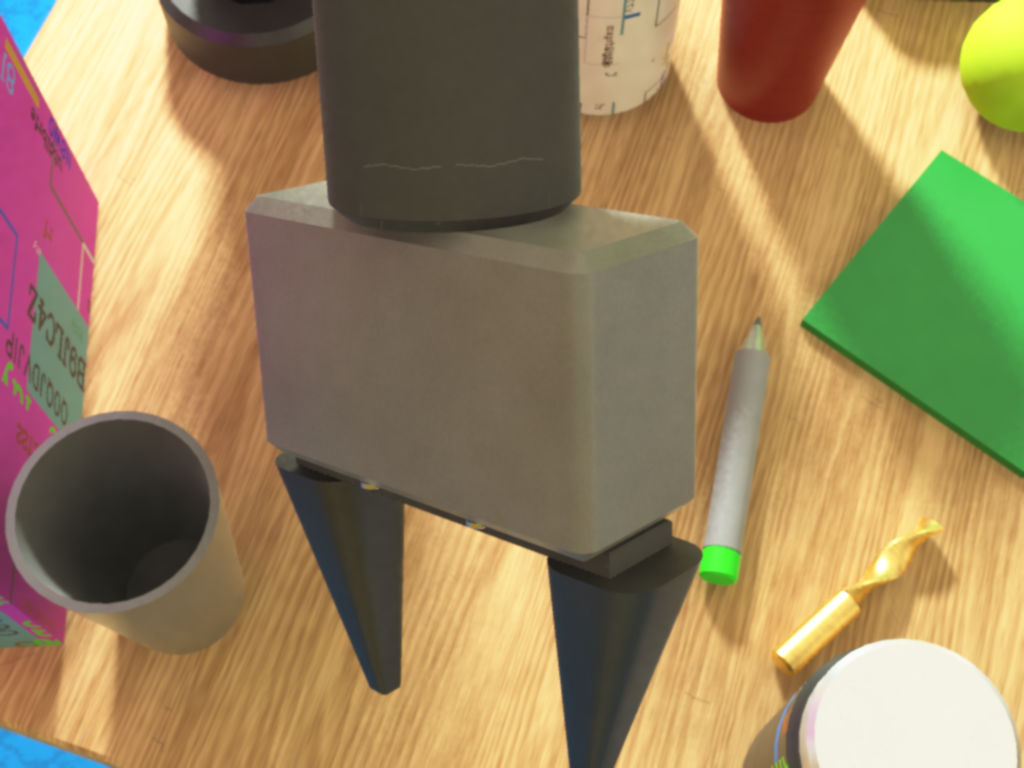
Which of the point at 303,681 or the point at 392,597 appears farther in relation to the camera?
the point at 303,681

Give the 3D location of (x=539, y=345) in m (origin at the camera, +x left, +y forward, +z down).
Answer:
(-0.005, 0.264, -0.007)

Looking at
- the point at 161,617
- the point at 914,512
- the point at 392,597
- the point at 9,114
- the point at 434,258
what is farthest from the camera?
the point at 914,512

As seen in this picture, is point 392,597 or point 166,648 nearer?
point 392,597

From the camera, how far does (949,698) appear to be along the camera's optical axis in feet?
1.321

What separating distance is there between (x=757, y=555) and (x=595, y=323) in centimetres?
30.5

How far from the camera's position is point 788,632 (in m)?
0.530

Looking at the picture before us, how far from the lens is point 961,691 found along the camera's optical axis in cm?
40.3

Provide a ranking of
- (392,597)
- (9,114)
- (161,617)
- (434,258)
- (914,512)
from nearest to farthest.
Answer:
(434,258) → (392,597) → (161,617) → (9,114) → (914,512)

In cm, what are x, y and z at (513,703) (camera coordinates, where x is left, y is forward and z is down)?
(-0.1, 51.9, 12.0)

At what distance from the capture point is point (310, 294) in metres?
0.309

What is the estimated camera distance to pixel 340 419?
313 mm

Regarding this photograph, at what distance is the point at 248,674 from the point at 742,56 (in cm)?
32.3

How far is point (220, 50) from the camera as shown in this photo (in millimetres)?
607

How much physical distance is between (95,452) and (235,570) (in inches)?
2.68

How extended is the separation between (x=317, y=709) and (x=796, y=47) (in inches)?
12.75

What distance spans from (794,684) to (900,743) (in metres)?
0.125

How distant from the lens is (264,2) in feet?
1.989

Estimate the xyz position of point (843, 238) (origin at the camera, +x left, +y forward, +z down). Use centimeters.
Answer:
(-14.4, 59.9, -6.3)

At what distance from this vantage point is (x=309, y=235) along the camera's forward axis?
30.3cm

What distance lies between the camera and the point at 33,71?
634 mm

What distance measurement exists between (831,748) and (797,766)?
0.062 ft
